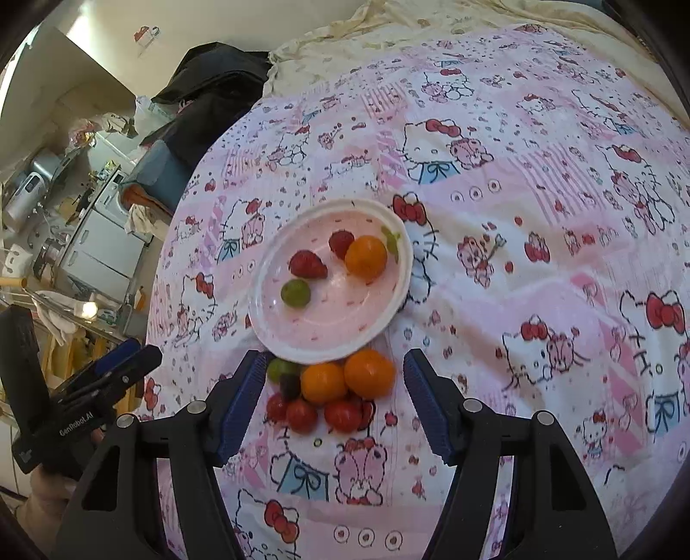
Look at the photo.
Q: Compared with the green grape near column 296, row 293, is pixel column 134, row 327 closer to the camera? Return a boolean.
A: False
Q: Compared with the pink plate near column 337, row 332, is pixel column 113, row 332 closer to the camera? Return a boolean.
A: False
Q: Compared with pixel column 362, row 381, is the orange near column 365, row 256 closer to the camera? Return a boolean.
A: False
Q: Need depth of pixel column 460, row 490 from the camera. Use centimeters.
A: ~4.3 cm
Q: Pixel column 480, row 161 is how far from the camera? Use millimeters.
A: ~246 mm
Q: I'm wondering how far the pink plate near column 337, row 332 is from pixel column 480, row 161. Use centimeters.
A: ~25.2 cm
